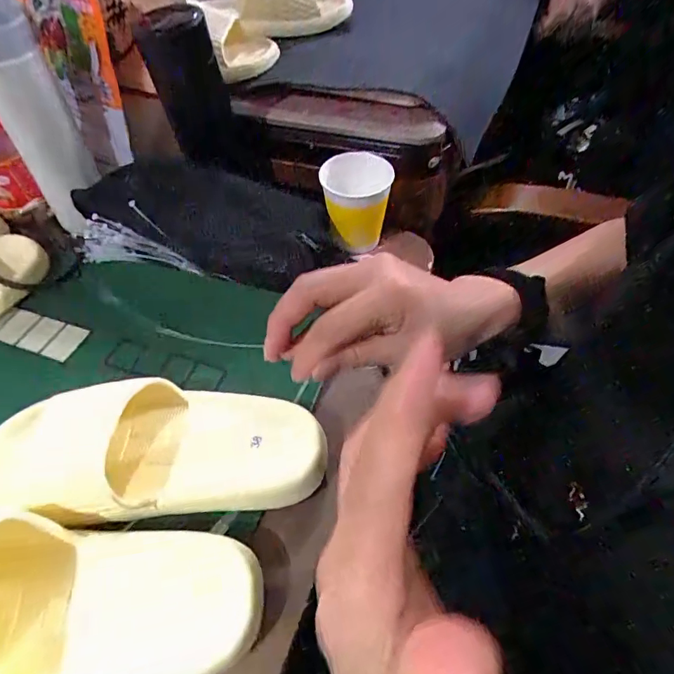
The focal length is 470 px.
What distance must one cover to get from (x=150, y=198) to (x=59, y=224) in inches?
5.97

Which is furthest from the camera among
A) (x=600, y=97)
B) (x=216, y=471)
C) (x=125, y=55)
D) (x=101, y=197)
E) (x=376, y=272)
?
(x=600, y=97)

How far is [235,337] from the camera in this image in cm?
49.6

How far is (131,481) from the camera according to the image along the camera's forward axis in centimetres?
33.2

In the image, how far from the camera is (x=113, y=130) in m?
0.50

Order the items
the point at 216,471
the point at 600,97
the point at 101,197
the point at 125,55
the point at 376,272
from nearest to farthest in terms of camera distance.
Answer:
the point at 376,272
the point at 216,471
the point at 125,55
the point at 101,197
the point at 600,97

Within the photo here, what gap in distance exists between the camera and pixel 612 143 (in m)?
0.73

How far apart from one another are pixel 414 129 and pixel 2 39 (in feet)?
1.21

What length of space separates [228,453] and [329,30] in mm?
564

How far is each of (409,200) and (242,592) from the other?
15.49 inches

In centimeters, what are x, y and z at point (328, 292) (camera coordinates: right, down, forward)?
(-0.5, -2.6, 27.7)

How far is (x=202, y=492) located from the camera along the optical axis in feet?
1.08

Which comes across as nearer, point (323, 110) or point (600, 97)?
point (323, 110)

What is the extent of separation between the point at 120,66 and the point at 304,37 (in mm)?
250

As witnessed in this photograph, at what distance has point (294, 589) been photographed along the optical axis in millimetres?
311

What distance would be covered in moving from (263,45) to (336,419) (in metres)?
0.45

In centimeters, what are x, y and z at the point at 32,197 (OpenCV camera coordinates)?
(-33.7, -15.4, 52.0)

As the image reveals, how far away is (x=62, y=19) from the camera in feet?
1.48

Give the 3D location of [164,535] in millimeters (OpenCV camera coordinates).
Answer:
(-113, 130, 308)

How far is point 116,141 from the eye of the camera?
50.8 centimetres

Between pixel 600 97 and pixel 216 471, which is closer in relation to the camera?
pixel 216 471

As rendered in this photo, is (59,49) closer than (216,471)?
No

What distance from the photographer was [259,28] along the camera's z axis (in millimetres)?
566
